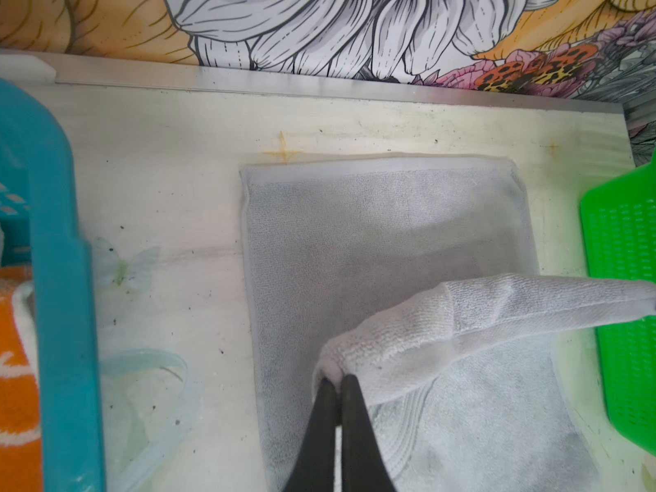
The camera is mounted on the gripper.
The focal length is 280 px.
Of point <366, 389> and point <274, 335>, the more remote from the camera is point <274, 335>.
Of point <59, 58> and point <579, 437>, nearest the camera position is point <59, 58>.
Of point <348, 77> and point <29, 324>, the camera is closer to point <29, 324>.
